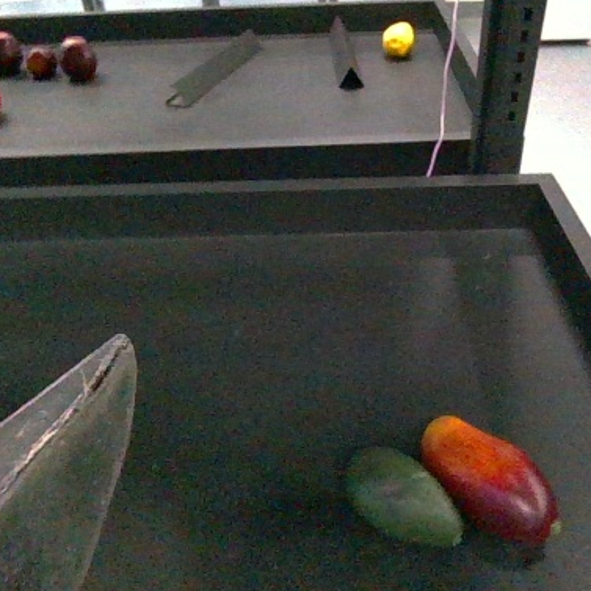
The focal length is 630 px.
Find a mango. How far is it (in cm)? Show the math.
Pixel: (394, 493)
Endpoints: (355, 455), (447, 547)
Apparent span = √((447 − 355)² + (547 − 455)²) = 130 px
True span ≈ 9.8 cm
Depth = focal length × true span ÷ apparent span = 630 × 9.8 ÷ 130 = 47.5 cm
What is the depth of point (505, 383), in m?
0.615
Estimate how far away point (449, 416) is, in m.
0.545
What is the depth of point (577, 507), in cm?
49.2
